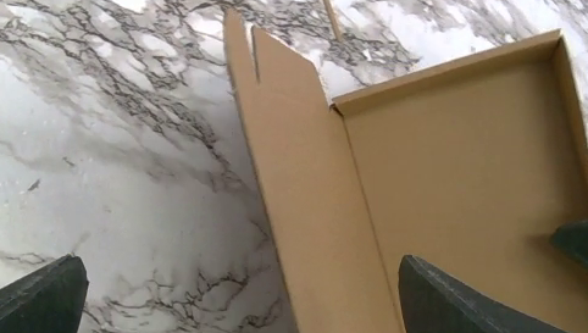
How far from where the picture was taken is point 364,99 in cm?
31.0

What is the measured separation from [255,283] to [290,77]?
0.387 ft

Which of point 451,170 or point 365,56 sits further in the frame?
point 365,56

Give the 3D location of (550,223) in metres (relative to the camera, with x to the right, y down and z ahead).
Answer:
(0.149, 0.034, 0.313)

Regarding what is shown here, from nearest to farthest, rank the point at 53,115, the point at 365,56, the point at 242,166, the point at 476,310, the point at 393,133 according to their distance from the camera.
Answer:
the point at 476,310 → the point at 53,115 → the point at 242,166 → the point at 393,133 → the point at 365,56

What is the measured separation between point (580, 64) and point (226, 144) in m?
0.438

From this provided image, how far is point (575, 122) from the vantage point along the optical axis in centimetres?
31.0

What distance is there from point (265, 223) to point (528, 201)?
0.155 meters

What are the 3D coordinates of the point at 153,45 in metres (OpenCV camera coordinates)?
(-0.076, -0.065, 0.286)

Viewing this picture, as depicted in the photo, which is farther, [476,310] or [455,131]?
[455,131]

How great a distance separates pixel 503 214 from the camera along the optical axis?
31.6 cm

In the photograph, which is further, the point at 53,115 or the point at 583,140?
the point at 583,140

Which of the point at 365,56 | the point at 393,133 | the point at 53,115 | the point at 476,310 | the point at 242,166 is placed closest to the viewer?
the point at 476,310

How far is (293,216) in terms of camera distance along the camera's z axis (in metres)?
0.189

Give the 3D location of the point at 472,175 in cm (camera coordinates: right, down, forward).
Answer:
(10.5, 0.5, 31.8)

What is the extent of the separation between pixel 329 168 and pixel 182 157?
0.080m

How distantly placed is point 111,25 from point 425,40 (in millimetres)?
248

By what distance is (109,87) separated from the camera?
266 mm

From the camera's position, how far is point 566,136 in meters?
0.314

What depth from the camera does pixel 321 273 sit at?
20.2cm

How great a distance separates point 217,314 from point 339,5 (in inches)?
8.95

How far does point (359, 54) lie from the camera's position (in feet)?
1.241

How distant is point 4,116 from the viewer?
0.234 metres
